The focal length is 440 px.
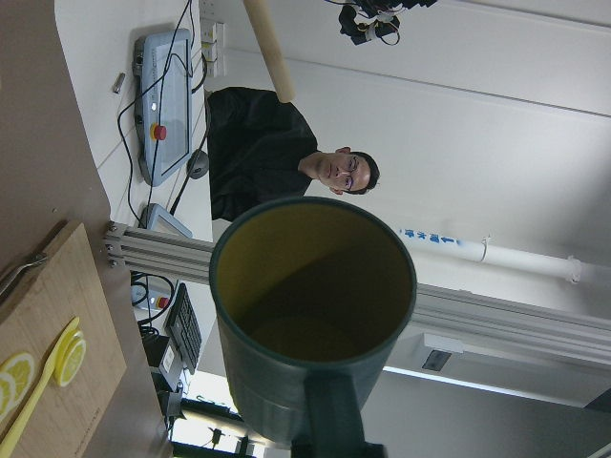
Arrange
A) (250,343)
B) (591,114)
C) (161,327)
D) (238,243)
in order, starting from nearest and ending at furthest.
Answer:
(250,343), (238,243), (161,327), (591,114)

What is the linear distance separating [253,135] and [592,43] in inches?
67.27

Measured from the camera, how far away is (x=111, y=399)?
737 mm

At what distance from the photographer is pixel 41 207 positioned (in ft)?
1.527

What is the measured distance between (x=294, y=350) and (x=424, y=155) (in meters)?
2.553

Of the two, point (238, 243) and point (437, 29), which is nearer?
point (238, 243)

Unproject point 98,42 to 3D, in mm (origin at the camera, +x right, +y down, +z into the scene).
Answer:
(-322, -294, 689)

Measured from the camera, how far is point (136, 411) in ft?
2.874

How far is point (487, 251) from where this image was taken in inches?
103.93

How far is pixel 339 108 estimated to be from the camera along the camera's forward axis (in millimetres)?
2532

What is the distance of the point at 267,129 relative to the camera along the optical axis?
5.677 ft

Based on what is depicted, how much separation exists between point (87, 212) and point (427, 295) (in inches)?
17.42

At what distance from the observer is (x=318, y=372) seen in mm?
146

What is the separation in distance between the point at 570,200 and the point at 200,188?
2.334 m

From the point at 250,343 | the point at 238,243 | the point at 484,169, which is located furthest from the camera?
the point at 484,169

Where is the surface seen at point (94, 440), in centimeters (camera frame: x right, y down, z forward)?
(-33.6, 33.3, 70.5)

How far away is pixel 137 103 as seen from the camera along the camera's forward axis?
828 mm

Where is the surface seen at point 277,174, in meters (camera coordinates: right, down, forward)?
(-0.118, -0.238, 1.837)

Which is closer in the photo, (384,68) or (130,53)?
(130,53)

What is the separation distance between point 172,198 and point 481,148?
2.004 metres

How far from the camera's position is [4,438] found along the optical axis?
440 millimetres

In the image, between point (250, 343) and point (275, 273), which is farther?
point (275, 273)

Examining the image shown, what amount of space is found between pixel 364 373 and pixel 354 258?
0.064m
